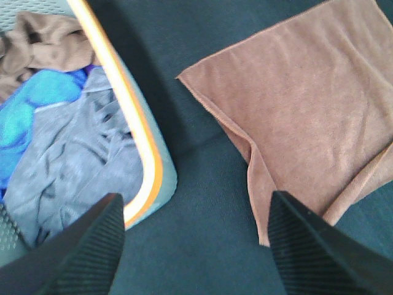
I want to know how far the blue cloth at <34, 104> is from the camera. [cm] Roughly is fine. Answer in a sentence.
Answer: The distance from the camera to the blue cloth at <34, 104> is 43 centimetres.
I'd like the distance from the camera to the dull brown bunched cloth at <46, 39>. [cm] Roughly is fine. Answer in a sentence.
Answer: The z-distance from the camera to the dull brown bunched cloth at <46, 39> is 46 centimetres.
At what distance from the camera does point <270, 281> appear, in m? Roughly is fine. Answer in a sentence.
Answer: Point <270, 281> lies at roughly 0.42 metres from the camera.
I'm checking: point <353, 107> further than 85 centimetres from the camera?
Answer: No
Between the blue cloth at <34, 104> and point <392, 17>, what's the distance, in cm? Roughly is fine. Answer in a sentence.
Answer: The direct distance between the blue cloth at <34, 104> and point <392, 17> works out to 54 centimetres.
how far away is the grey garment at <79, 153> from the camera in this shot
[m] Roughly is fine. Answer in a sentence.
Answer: Looking through the camera, the grey garment at <79, 153> is about 0.40 metres away.
